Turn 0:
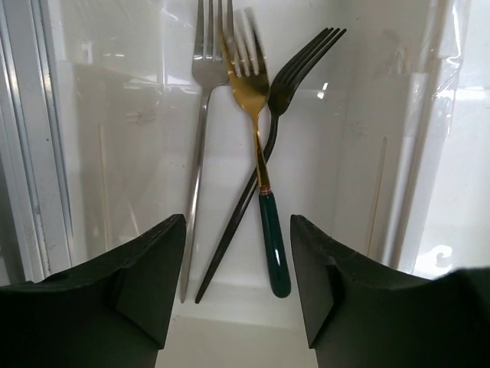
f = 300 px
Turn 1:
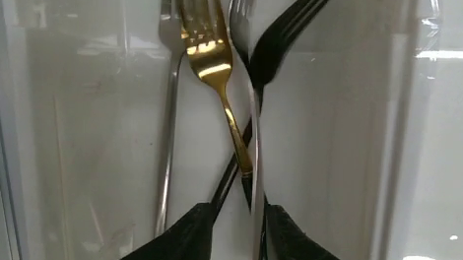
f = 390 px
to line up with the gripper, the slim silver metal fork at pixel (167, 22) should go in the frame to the right.
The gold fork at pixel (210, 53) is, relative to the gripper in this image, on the left.
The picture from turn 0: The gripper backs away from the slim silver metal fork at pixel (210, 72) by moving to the right.
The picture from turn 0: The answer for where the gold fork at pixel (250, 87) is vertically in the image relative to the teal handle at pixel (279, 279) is up.
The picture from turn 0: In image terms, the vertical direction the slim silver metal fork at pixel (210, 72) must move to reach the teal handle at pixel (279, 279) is down.
